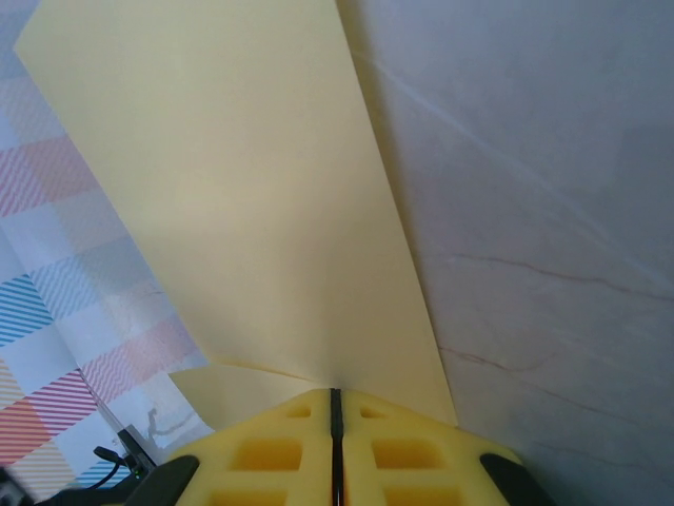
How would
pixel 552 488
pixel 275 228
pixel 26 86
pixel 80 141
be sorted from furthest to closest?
pixel 26 86 → pixel 80 141 → pixel 275 228 → pixel 552 488

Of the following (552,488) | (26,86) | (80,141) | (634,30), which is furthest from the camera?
(26,86)

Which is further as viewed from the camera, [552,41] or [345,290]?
[345,290]

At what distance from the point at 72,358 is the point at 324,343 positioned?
0.732 meters

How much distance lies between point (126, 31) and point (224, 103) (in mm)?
33

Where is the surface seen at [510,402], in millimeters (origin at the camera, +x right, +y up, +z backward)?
(26, -22, -60)

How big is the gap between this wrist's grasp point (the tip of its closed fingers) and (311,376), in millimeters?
11

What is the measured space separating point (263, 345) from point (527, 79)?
0.089m

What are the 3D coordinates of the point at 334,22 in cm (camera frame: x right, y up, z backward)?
(0.0, 3.0, -5.3)

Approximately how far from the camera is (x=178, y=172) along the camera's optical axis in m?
0.099

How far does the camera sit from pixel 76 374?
673mm

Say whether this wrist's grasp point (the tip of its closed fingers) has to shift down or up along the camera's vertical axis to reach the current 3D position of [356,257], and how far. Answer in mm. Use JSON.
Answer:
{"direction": "up", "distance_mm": 35}

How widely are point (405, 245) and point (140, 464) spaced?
1.738 feet

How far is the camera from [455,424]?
7.1 cm

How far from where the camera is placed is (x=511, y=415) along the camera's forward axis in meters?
0.061

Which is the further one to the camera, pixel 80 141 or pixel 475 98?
pixel 80 141

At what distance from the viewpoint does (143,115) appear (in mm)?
98

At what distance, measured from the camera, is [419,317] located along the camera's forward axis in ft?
0.216

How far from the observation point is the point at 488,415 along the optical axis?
6.4 centimetres

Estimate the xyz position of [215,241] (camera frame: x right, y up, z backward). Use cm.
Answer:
(-2.9, 0.3, -10.2)

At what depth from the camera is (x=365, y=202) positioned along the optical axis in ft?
0.207

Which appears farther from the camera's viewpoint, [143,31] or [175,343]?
[175,343]

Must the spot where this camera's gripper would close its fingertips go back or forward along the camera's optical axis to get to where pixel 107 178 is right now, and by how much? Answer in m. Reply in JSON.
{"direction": "forward", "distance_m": 0.040}

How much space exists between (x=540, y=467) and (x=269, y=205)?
6.3 centimetres

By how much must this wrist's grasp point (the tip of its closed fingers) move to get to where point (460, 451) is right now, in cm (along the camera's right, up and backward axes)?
(1.8, 0.5, 3.0)

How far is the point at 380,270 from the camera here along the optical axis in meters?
0.067

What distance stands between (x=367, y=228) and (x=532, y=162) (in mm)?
27
